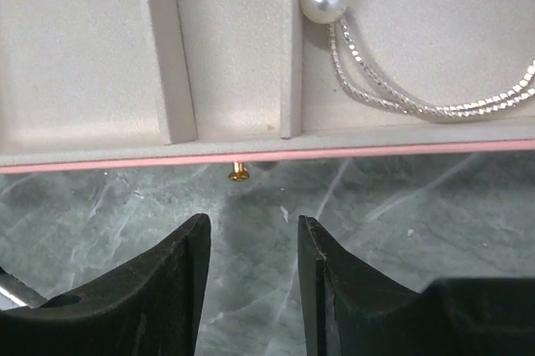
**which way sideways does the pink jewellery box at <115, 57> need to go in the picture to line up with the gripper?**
right

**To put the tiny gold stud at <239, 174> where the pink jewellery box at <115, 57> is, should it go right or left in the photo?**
left

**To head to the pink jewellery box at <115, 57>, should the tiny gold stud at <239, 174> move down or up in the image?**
up

